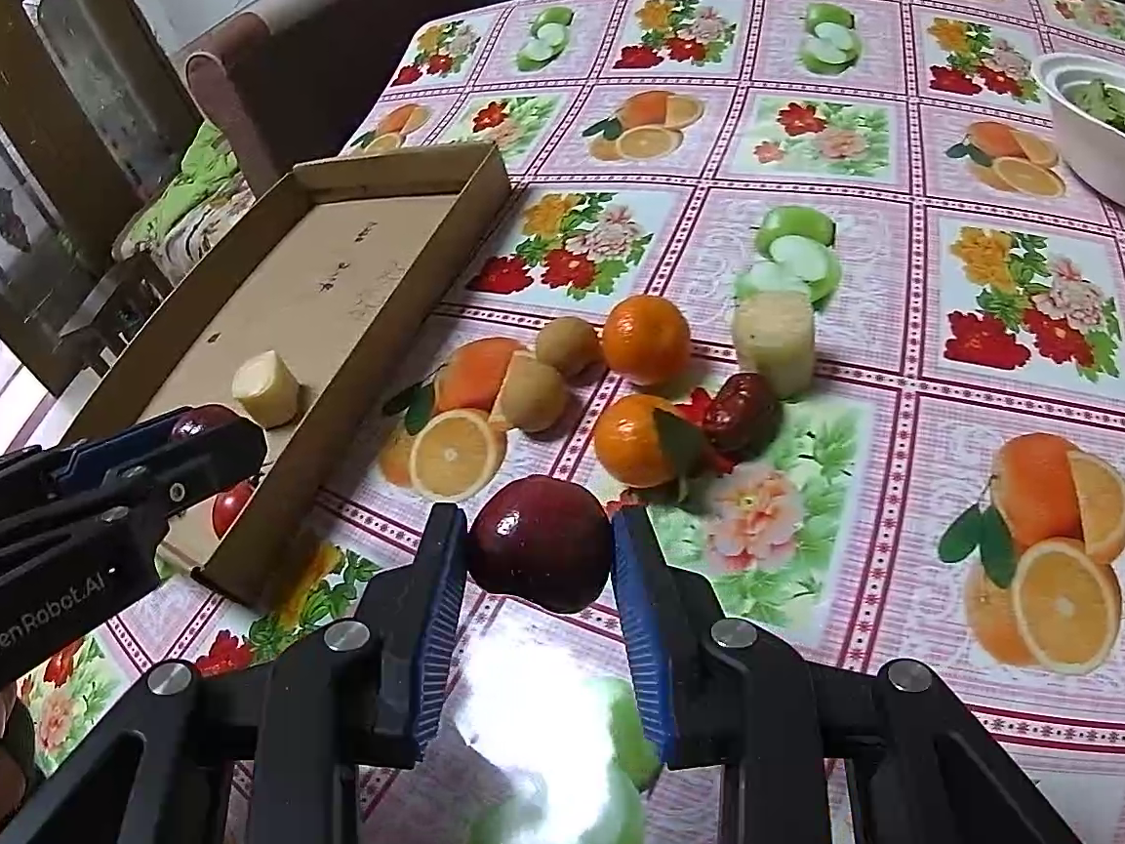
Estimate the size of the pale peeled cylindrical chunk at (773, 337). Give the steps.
Physical span ≈ 3.8 cm
Endpoints: (772, 291), (775, 393)
Span in the image = √((775 - 772)² + (393 - 291)²) = 102 px
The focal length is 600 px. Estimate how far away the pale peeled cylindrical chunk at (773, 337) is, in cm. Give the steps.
Distance = focal length × physical span / span in the image = 600 × 3.8 / 102 = 22.4 cm
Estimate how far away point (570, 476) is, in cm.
23.0
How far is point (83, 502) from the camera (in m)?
0.110
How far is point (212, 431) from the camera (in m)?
0.161
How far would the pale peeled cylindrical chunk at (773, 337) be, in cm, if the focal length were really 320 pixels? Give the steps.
Distance = focal length × physical span / span in the image = 320 × 3.8 / 102 = 11.9 cm
